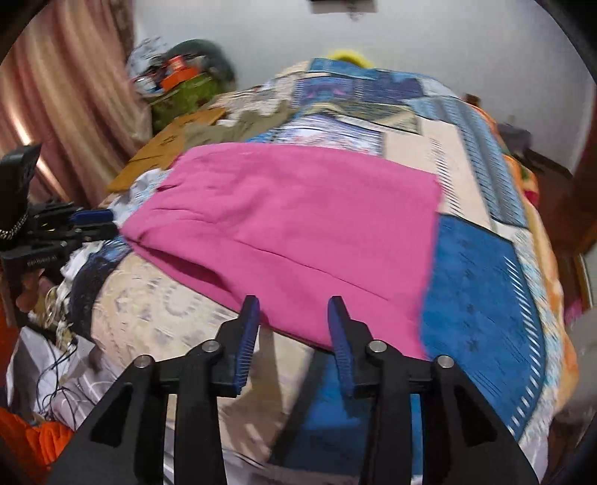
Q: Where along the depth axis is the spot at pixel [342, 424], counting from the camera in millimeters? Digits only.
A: 108
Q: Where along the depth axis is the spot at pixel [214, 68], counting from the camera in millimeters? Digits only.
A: 1303
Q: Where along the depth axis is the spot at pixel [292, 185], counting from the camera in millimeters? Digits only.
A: 229
